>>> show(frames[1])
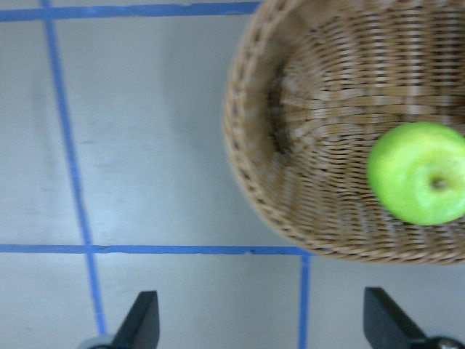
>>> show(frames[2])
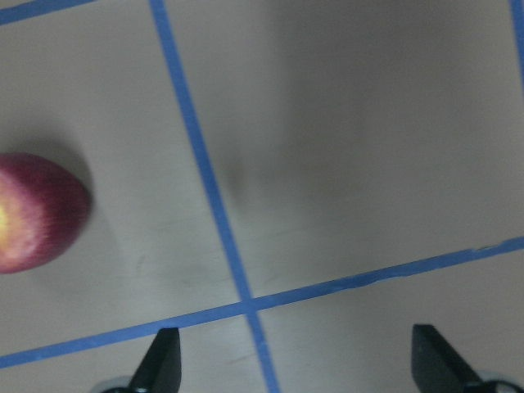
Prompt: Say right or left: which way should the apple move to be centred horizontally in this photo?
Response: Right.

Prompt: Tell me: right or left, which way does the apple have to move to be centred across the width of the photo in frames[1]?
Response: Left.

